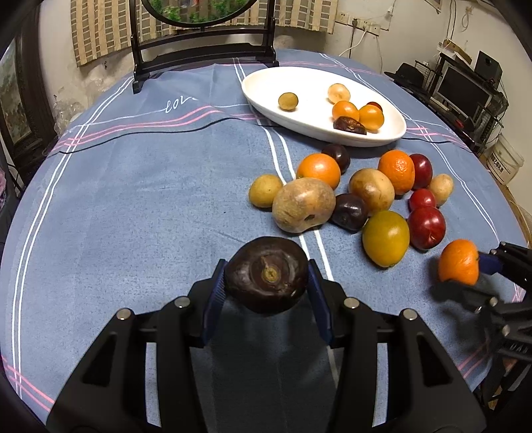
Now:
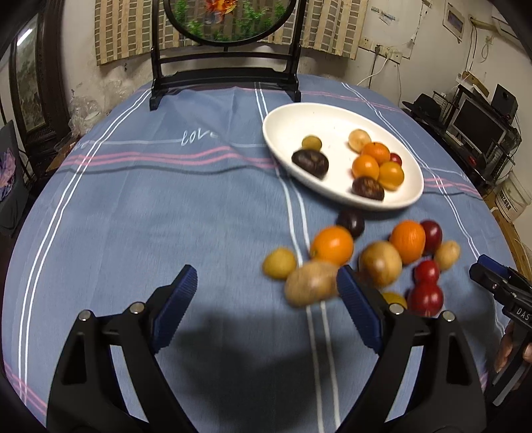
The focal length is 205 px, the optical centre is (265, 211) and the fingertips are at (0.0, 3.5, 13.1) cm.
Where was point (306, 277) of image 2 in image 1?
[292, 190]
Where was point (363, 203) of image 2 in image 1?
[345, 135]
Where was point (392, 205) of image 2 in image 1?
[376, 138]
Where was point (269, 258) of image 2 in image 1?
[254, 184]
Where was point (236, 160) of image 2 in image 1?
[218, 114]
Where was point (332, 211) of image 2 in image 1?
[316, 148]
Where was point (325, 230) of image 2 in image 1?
[309, 156]
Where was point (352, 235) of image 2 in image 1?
[338, 163]
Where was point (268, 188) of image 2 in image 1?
[250, 134]
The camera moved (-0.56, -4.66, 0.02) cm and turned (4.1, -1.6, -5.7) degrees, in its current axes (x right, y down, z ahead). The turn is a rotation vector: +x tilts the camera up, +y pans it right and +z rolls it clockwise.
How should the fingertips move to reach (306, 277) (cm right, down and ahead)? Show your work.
Same point in image 1: (292, 190)
Lens distortion: small
Corrected for the turn = (292, 190) rotated by (-4.1, 1.6, 5.7) degrees = (299, 208)
Shift in y = 208 − 277 = -69 px
Pixels from centre = 208 − 211 = -3 px
Depth = (focal length × move down − pixels from centre × move ahead) / shift = (205 × (-4.66) − (-3) × 0.02) / (-69) = (-955.3 − (-0.06)) / (-69) = -955.24 / (-69) = 13.8 cm
Right of the camera ≈ 2.9 cm
Down from the camera ≈ 4.7 cm
Offset = (right, down, depth) − fingertips = (2.9, 4.7, 13.8) − (0.0, 3.5, 13.1) = (2.9, 1.2, 0.7) cm
If I closed now, would that point be between the fingertips? maybe
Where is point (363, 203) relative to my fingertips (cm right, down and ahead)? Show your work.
Same point in image 1: (345, 135)
Lens distortion: too large to triangulate
Depth by eye ≈ 18.6 cm
Right of the camera ≈ 9.7 cm
Down from the camera ≈ -0.8 cm
Offset = (right, down, depth) − fingertips = (9.7, -0.8, 18.6) − (0.0, 3.5, 13.1) = (9.7, -4.3, 5.5) cm
If I closed now, would that point be between the fingertips? no
